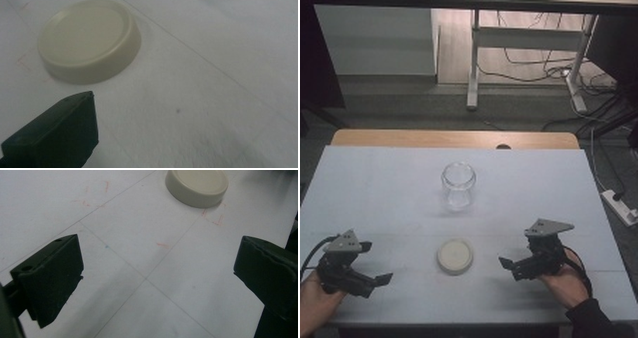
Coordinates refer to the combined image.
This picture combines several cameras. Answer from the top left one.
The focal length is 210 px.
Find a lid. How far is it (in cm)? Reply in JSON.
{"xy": [89, 39], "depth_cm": 16.7}
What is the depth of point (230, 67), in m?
0.166
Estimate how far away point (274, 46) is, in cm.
17.4
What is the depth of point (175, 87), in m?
0.160
